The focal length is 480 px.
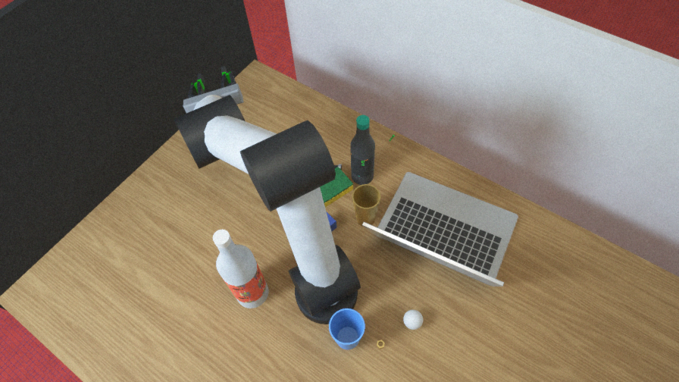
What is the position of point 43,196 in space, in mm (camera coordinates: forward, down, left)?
(1117, 13, 684)

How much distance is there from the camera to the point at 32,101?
98.2 cm

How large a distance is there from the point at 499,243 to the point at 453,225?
0.381ft

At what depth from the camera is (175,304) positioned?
112.7 cm

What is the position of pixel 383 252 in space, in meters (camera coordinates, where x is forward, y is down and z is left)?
(1.176, 0.148, -0.108)

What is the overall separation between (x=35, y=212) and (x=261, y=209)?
517mm

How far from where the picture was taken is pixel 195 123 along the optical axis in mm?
911

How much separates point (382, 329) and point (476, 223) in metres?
0.353

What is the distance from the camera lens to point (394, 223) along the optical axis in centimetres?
120.0

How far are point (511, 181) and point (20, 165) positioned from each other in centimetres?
132.7

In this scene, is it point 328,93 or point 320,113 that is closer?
point 320,113

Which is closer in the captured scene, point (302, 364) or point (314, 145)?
point (314, 145)

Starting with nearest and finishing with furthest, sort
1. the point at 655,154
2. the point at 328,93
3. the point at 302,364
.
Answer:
the point at 302,364 → the point at 655,154 → the point at 328,93

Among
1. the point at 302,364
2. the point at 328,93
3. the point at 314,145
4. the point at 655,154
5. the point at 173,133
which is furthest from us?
the point at 328,93

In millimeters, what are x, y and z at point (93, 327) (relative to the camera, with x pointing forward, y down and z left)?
(1106, 311, 563)

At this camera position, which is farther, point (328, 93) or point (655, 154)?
point (328, 93)

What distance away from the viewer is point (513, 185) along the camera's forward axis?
60.79 inches

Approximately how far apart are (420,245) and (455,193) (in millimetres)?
174

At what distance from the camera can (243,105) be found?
4.704ft

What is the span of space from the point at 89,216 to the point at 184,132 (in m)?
0.536

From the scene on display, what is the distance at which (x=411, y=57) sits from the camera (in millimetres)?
1394

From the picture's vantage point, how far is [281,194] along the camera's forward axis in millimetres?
747

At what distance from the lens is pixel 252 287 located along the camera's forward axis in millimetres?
1023
